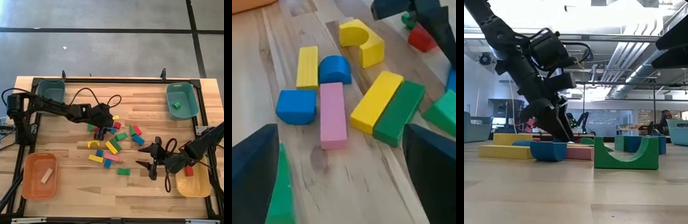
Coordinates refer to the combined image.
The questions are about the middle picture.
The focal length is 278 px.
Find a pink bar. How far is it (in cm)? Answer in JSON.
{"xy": [331, 114], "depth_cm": 27.3}
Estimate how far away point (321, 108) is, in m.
0.279
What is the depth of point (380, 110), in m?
0.269
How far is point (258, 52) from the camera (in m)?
0.385
